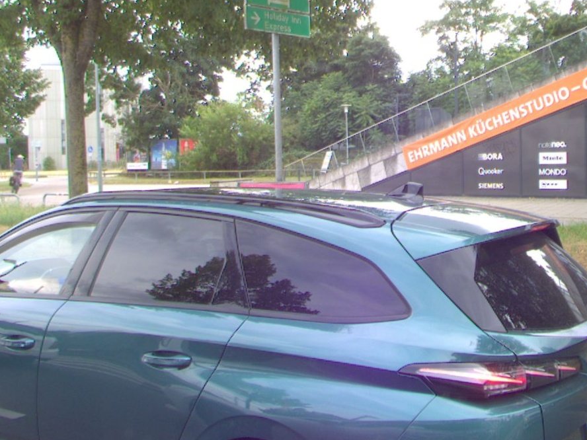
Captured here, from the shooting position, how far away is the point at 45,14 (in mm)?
9134

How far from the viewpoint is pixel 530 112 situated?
1851 centimetres

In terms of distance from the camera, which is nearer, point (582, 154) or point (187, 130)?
point (582, 154)

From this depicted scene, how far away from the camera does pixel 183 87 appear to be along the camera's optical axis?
61.1 meters

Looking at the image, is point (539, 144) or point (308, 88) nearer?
point (539, 144)

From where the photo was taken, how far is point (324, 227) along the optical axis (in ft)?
7.75

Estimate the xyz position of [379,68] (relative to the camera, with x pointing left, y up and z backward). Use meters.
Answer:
(-7.74, 13.00, -56.75)

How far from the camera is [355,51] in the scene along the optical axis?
55095 mm

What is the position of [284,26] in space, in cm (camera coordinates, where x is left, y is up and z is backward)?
(8, 167, -579)

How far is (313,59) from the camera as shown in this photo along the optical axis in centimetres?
893

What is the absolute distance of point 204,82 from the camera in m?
60.8

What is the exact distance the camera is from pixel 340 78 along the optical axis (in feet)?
182

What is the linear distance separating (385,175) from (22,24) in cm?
1461

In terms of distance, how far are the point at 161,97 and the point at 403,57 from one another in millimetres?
23732

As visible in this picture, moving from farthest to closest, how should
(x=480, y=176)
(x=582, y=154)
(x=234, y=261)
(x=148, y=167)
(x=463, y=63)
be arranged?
(x=148, y=167)
(x=463, y=63)
(x=480, y=176)
(x=582, y=154)
(x=234, y=261)

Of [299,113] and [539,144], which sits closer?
[539,144]

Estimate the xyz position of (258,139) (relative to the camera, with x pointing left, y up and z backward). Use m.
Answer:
(2.67, 6.20, -52.37)

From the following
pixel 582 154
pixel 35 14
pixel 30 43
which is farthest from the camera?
pixel 582 154

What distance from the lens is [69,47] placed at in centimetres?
888

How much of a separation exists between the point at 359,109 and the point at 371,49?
5.67m

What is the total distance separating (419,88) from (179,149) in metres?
24.0

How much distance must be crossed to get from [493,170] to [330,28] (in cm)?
1191

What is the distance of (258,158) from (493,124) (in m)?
37.0
